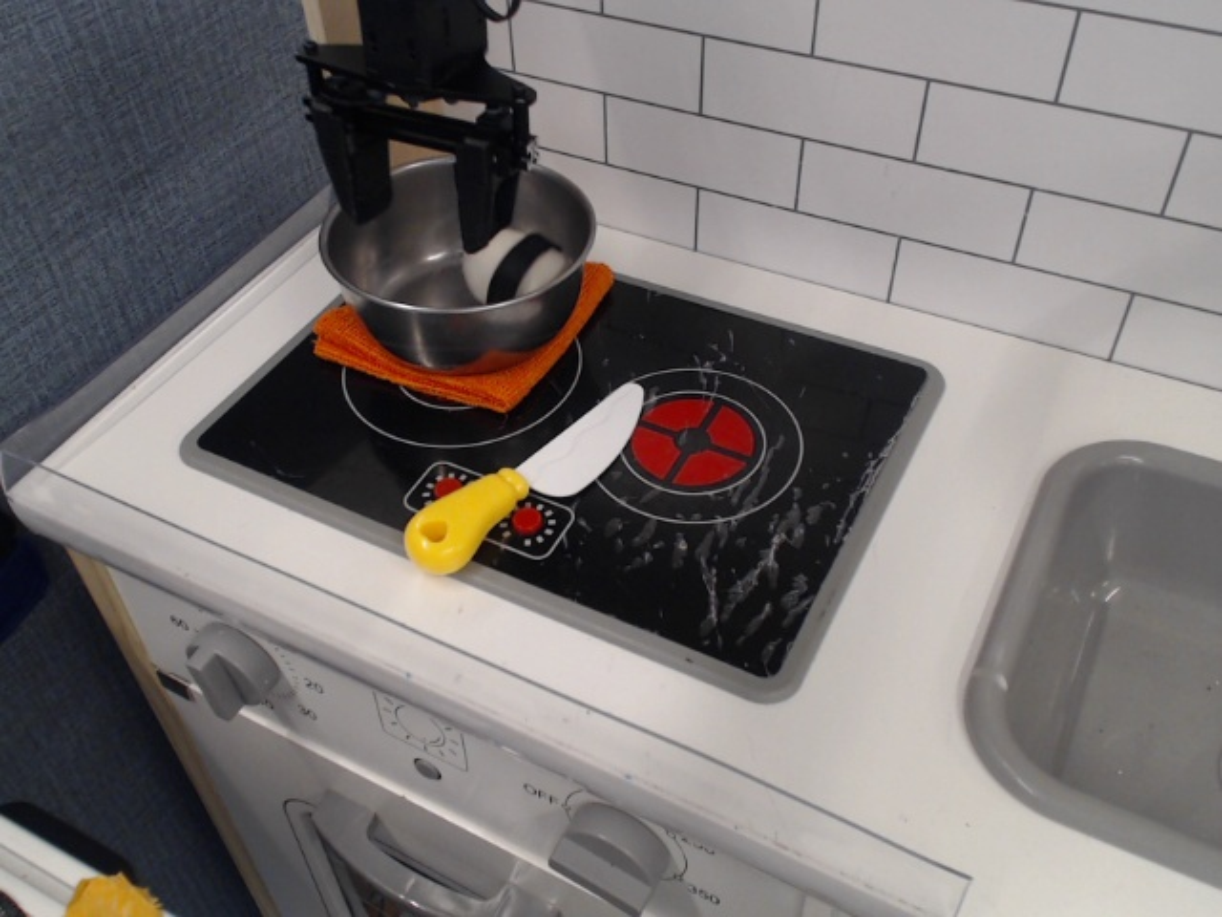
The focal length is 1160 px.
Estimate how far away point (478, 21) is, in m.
0.446
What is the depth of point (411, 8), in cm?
40.9
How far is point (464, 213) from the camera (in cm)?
45.2
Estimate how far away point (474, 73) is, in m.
0.438
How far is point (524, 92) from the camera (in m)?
0.425
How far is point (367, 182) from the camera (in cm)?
47.9
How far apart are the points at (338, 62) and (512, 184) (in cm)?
8.0
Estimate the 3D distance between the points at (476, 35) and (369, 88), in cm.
5.2
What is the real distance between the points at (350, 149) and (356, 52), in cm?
3.7
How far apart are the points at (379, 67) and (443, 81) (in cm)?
2.4
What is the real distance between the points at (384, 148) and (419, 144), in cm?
3.7
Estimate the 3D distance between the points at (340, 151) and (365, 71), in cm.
3.7
